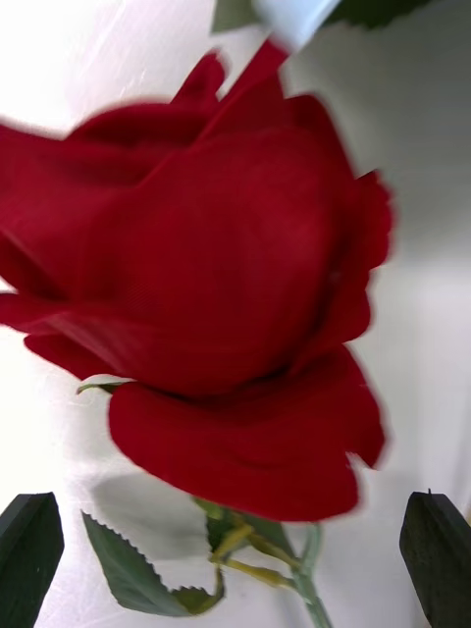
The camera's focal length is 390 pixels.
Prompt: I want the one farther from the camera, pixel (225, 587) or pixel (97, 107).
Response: Pixel (225, 587) is farther.

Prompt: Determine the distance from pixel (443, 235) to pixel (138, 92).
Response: Looks like 0.100 m.

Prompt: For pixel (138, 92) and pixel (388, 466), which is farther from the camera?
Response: I'd go with pixel (388, 466).

